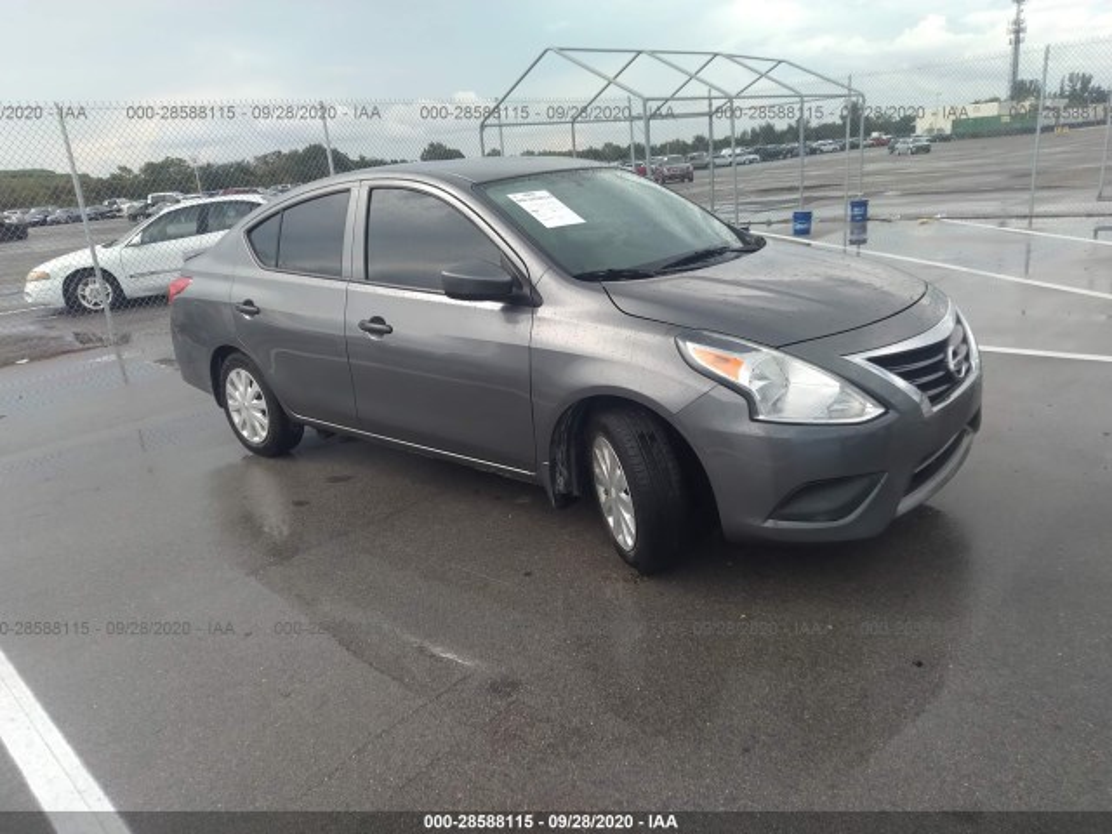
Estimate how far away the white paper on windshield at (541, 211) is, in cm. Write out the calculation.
Edges: (507, 196), (584, 223)
Real size ~ 38.3 cm
Size in pixels = sqrt((584 - 507)**2 + (223 - 196)**2) = 82 px
Focal length ~ 880 px
Depth = focal length * real size / size in pixels = 880 * 38.3 / 82 = 411.0 cm
